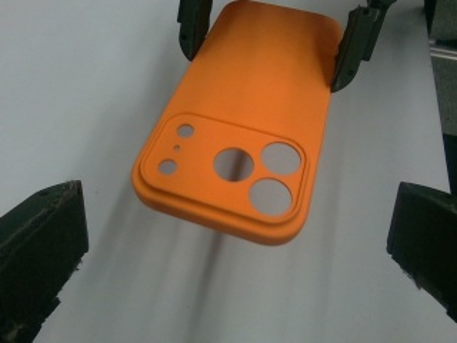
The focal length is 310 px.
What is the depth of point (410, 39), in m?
0.312
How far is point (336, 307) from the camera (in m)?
0.197
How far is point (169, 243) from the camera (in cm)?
21.4
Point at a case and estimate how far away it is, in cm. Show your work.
Location: (243, 135)
Endpoints: (174, 92), (322, 139)
Size in pixels = √((322 - 174)² + (139 - 92)²) = 155 px
Real size ≈ 7.4 cm
Depth = focal length × real size / size in pixels = 310 × 7.4 / 155 = 14.8 cm
